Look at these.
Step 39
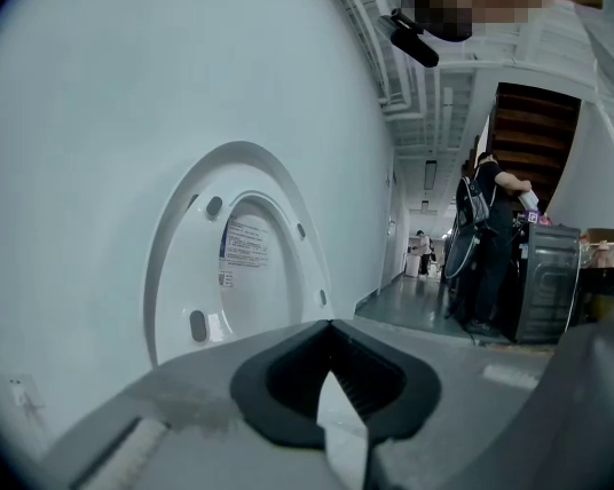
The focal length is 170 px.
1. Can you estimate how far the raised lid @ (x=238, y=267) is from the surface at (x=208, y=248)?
11.4 cm
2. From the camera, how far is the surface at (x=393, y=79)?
122.9 cm
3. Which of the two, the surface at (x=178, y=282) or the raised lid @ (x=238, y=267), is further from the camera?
The raised lid @ (x=238, y=267)
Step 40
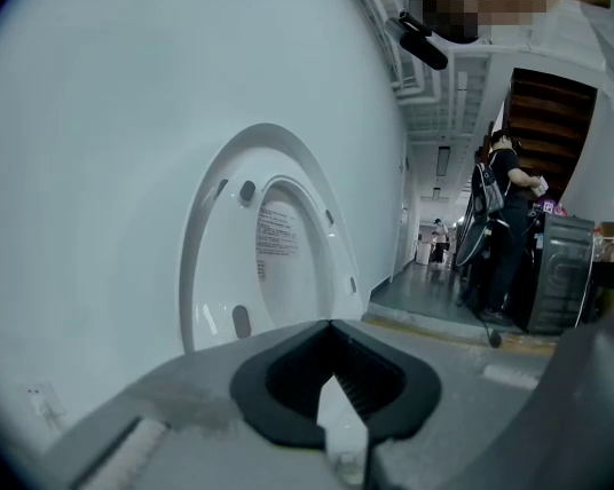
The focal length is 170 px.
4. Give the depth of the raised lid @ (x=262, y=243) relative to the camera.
32.4 cm
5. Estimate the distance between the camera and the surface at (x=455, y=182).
322.3 cm
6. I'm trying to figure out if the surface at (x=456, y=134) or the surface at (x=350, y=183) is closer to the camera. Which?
The surface at (x=350, y=183)
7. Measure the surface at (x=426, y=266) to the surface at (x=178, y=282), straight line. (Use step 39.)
595.0 cm
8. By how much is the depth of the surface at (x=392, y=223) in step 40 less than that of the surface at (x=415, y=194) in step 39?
230.2 cm
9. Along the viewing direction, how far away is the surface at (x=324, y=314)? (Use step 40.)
39.0 cm
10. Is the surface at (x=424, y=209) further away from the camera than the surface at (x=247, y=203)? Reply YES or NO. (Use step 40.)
YES
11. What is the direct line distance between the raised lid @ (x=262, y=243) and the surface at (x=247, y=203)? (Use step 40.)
10.1 cm
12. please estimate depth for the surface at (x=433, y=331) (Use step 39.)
98.8 cm
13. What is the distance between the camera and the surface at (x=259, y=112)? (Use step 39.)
41.4 cm
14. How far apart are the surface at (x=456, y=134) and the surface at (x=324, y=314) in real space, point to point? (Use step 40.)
315.9 cm
